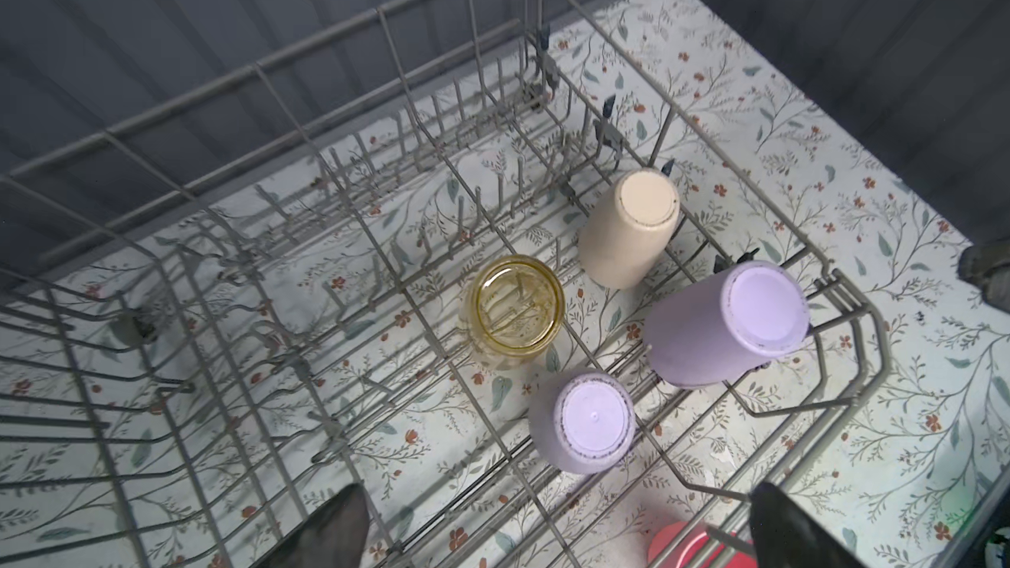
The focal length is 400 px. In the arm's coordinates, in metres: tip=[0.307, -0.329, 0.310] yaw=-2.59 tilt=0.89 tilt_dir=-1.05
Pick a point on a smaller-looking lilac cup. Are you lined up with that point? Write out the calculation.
Smaller-looking lilac cup: pixel (589, 421)
Spot straight below the gripper: (543, 480)
Gap right in the picture ~ 0.027 m
Gap up in the picture ~ 0.034 m
Picture right, in the arm's axes = (cos(yaw), sin(yaw)) = (cos(-2.59), sin(-2.59)) = (-0.852, -0.524)
Picture up, in the arm's axes = (-sin(yaw), cos(yaw)) = (0.524, -0.852)
Move = gap right * picture right + gap up * picture up = 0.027 * (-0.852, -0.524) + 0.034 * (0.524, -0.852) = (-0.005, -0.043) m
Goal = tip + move = (0.307, -0.329) + (-0.005, -0.043) = (0.302, -0.372) m
Length of the move = sqrt((-0.005)**2 + (-0.043)**2) = 0.043 m
Lined up (within 0.02 m)? 0.043 >= 0.02, so no
